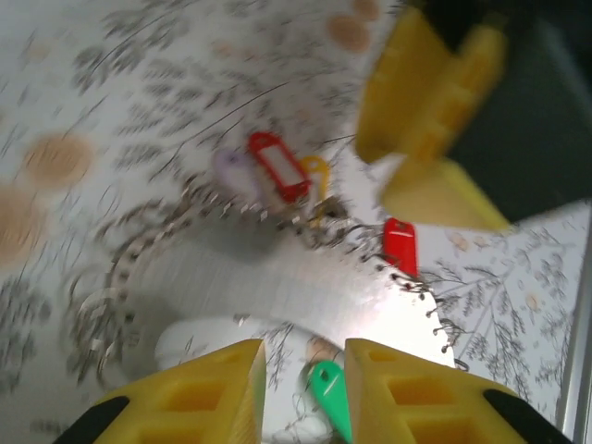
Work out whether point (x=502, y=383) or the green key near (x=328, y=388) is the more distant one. Point (x=502, y=383) is the farther one.
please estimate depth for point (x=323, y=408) It's roughly 6.9 in from the lens.
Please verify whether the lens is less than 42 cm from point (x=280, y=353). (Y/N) Y.
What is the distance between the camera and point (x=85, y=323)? I'd estimate 6.1 in.
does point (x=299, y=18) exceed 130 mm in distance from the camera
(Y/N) Y.
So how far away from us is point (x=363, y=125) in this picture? The camera is 6.3 in from point (x=363, y=125).
